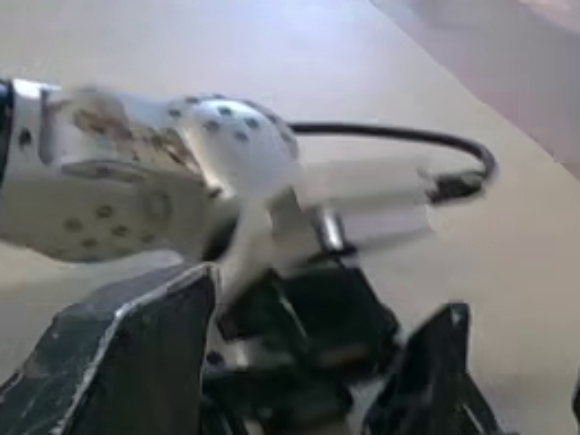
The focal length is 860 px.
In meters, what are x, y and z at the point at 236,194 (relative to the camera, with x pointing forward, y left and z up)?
(0.316, 0.018, 0.008)

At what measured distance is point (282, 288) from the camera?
0.981ft

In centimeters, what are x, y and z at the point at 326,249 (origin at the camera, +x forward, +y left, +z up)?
(29.8, -1.3, -1.1)

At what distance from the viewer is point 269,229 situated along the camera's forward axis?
0.305 meters

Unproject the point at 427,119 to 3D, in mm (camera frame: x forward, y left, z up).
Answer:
(564, -91, 65)

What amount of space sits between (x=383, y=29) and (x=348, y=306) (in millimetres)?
457

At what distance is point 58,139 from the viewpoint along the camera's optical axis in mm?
312

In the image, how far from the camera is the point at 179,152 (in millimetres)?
321

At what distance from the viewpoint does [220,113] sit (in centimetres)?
33.1

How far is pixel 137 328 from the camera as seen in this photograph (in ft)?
0.268

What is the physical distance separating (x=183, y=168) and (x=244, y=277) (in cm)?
4.6

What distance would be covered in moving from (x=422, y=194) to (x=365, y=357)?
6.6 centimetres

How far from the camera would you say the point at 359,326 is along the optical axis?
0.966ft

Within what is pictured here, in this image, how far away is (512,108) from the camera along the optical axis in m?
0.588

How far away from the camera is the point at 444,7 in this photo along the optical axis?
0.772 m

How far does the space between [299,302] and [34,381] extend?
22.5 cm

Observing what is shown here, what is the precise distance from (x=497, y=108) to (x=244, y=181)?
0.318 m
